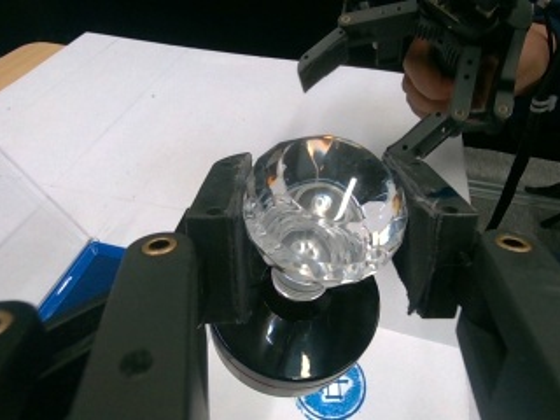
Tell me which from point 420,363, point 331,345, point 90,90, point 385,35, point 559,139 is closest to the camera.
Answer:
point 331,345

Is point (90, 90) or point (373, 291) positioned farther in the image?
point (90, 90)

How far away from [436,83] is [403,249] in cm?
21.2

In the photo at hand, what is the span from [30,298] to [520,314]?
277 mm

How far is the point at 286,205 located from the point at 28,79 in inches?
18.88

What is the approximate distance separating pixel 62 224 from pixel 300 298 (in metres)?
0.255

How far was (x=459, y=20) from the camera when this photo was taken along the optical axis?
216 mm

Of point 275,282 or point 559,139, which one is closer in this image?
point 275,282

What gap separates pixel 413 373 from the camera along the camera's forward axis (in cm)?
21.4

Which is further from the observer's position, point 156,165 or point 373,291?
point 156,165

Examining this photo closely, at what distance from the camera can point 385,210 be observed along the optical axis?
9.5cm

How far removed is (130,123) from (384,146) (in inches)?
10.01

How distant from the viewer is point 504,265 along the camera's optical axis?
69 millimetres

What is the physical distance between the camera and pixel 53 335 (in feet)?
0.228

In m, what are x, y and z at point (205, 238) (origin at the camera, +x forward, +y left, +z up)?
(0.082, 0.016, -0.006)

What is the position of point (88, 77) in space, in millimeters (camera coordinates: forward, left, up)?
(451, 224, 155)

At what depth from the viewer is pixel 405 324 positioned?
0.235m

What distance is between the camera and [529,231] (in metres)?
1.172

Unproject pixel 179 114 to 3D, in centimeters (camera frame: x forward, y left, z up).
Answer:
(40.0, 10.5, 10.0)

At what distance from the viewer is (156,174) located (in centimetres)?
33.4

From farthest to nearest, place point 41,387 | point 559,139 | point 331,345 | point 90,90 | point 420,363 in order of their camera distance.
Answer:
point 90,90 > point 559,139 > point 420,363 > point 331,345 > point 41,387

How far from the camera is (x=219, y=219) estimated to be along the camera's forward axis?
0.264ft
